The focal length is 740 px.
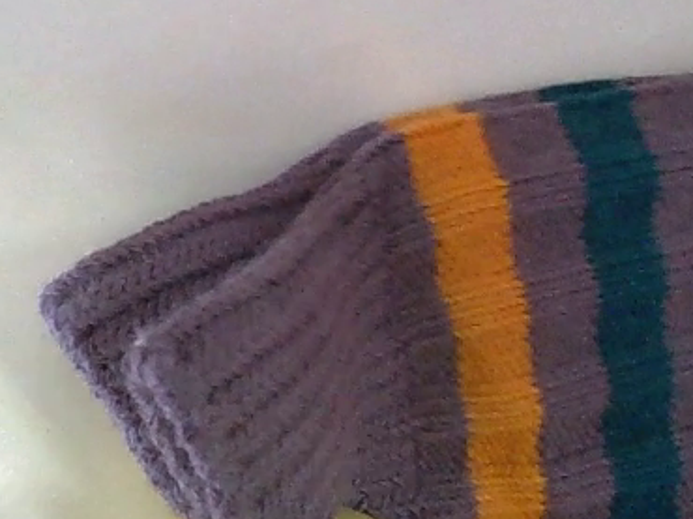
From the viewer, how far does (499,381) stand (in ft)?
0.319

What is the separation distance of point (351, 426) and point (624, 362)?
38 millimetres

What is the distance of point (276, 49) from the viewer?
0.303 feet

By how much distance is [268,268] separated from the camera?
8.2 cm

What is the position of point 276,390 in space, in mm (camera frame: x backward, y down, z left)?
(-79, 14, 8)

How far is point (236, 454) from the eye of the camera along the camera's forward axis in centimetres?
7.2

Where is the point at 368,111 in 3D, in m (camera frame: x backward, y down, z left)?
(-0.095, -0.019, -0.003)

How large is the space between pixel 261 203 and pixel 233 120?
1.2 cm

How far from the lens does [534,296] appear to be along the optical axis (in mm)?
97

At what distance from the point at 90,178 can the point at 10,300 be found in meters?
0.019

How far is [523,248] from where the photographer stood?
9.6 cm

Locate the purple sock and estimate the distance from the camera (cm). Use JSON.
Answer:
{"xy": [495, 379], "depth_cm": 9.7}

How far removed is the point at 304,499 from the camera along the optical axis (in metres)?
0.078

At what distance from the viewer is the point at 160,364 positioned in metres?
0.068

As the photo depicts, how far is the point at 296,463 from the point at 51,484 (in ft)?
0.129
